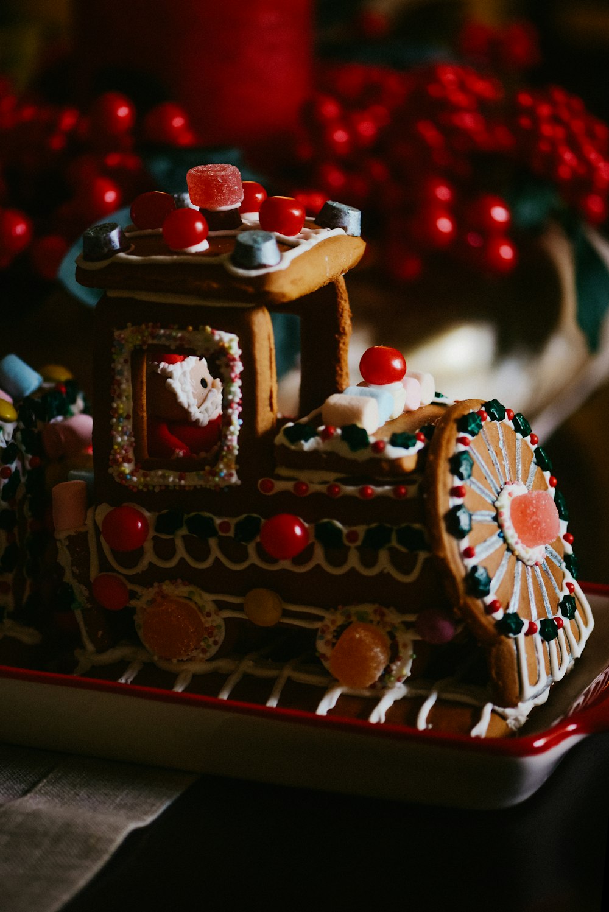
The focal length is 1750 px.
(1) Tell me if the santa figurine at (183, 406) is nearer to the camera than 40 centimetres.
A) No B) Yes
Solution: A
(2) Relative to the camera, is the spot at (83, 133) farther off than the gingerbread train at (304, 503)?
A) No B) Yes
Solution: B
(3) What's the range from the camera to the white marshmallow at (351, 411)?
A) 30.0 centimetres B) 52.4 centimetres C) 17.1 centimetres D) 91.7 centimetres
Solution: B
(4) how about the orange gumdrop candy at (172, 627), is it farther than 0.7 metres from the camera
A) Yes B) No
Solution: B
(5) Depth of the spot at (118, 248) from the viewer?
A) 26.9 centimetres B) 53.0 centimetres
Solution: B
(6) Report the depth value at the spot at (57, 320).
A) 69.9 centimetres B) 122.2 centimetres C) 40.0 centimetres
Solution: A
